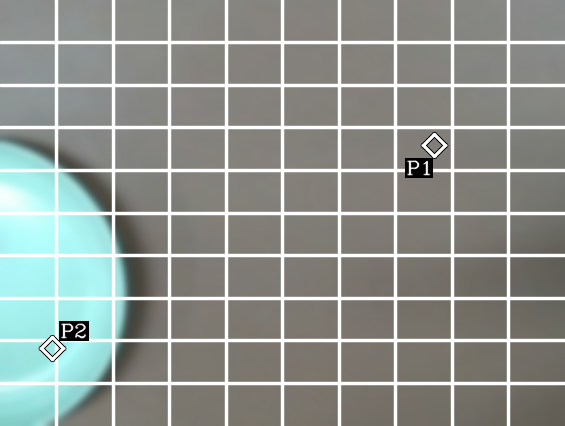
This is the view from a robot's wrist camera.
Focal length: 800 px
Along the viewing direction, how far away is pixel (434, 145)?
52.3 cm
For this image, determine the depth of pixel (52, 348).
53.7 cm
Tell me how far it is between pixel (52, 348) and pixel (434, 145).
28.9 cm
